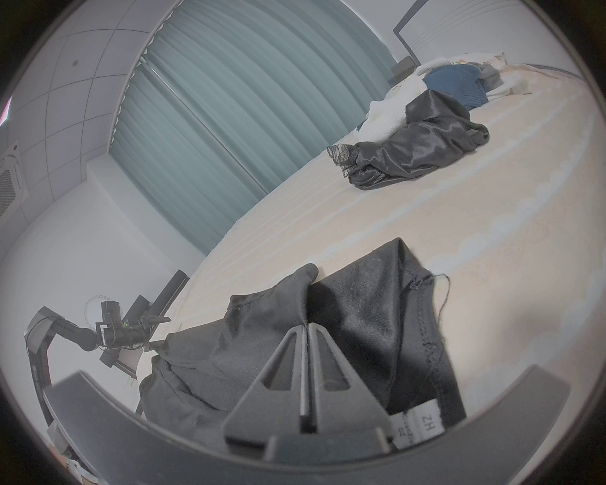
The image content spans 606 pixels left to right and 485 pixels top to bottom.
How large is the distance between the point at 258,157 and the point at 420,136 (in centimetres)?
152.7

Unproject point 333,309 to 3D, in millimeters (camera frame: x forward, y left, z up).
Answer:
(109, -21, -47)

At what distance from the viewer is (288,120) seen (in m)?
1.183

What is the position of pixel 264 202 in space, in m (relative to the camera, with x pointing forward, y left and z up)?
(1.011, 0.238, 0.255)

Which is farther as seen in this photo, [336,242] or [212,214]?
[212,214]

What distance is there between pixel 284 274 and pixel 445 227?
7.38 inches

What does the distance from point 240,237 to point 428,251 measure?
2.198 ft

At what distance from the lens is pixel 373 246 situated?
146 millimetres

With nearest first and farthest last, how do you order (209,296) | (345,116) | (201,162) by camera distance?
(209,296) → (345,116) → (201,162)

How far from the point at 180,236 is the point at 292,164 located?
6.517 ft

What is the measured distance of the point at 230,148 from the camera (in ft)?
4.481

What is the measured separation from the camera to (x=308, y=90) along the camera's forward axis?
1020 millimetres

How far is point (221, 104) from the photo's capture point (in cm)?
111.4

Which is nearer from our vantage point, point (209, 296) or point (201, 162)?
point (209, 296)

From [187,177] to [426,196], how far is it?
217.3 centimetres

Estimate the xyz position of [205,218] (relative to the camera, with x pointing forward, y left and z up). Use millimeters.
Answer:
(1921, 1257, 311)

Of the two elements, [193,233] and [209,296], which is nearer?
[209,296]

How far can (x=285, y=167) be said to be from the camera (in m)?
1.447

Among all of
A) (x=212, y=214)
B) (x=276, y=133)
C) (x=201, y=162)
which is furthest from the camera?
(x=212, y=214)

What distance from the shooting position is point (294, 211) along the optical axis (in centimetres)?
39.6

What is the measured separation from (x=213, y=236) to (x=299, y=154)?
1.575m

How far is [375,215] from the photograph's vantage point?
0.175m

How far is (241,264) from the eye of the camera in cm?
38.5
